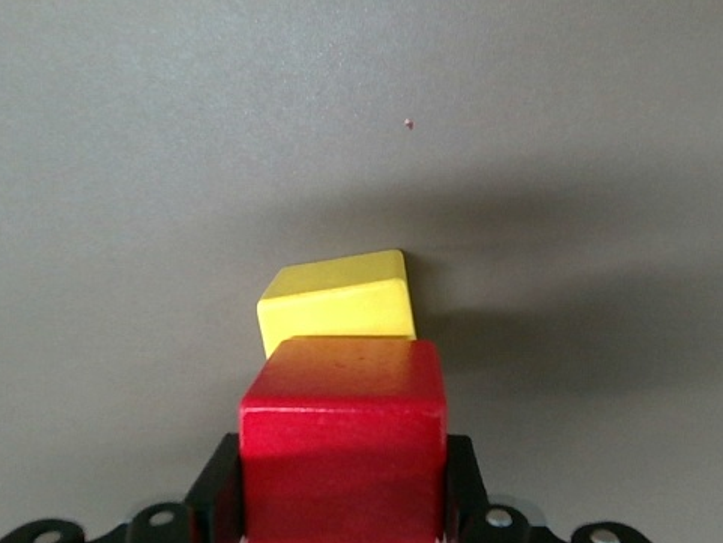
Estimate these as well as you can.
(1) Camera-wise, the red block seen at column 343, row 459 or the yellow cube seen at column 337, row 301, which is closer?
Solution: The red block is in front.
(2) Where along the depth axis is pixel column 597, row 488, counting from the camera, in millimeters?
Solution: 257 millimeters or so.
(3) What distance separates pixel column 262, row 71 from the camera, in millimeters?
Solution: Roughly 213 millimeters.
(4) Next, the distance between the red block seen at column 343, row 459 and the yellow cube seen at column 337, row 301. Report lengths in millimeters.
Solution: It's about 58 millimeters.
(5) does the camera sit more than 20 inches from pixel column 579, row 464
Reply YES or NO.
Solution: NO
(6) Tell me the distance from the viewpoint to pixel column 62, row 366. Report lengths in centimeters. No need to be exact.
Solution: It's about 25 centimeters away.
